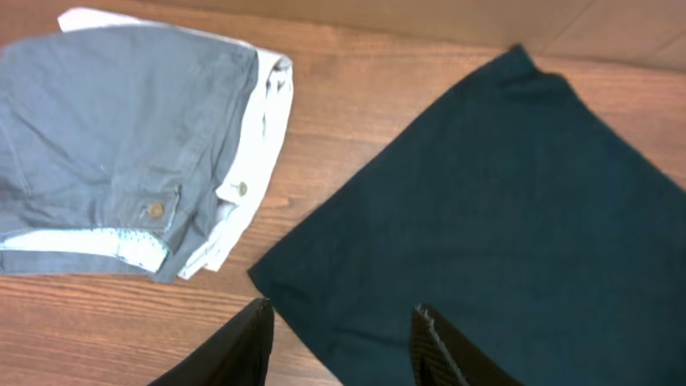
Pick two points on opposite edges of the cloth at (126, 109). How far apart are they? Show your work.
Real size ~ 21.5 cm
Edges: (121, 231), (131, 26)
Size in the image = sqrt((131 - 121)**2 + (231 - 26)**2) = 205 px
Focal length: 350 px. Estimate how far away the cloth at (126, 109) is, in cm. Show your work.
Distance = focal length * real size / size in the image = 350 * 21.5 / 205 = 36.7 cm
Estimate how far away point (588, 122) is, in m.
0.469
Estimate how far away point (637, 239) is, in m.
0.437
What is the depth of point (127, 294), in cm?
40.5
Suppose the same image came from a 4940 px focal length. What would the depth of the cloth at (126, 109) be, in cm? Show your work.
Distance = focal length * real size / size in the image = 4940 * 21.5 / 205 = 518.1 cm
